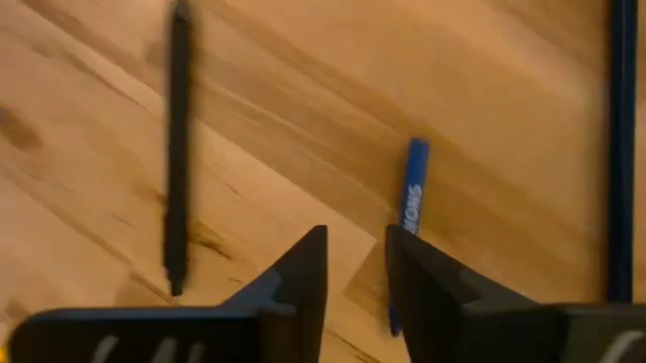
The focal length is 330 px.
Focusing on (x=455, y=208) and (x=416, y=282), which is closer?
(x=416, y=282)

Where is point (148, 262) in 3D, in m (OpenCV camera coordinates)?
(-0.097, 0.044, 0.175)

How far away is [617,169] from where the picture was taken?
12.2 cm

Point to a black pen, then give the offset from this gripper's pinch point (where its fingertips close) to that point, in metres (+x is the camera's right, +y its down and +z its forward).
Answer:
(178, 151), offset (-0.086, -0.033, 0.053)

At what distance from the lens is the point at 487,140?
133 millimetres

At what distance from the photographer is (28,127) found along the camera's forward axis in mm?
182

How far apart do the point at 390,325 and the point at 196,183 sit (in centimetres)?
11.6

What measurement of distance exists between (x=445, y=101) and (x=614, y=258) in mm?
90

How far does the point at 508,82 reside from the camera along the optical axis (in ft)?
0.420

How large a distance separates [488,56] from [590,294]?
105 mm

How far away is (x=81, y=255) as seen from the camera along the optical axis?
185 millimetres

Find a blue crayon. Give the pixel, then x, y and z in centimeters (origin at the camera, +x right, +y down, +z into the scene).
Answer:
(406, 218), at (3.3, 1.5, 13.8)

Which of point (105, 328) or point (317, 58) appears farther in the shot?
point (317, 58)

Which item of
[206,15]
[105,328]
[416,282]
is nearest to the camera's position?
[105,328]

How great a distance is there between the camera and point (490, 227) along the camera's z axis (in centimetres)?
13.7

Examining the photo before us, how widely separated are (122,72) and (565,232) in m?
0.217

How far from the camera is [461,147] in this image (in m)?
0.135

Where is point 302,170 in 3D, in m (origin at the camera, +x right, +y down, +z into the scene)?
(-0.012, -0.005, 0.151)

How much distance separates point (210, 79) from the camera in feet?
0.504
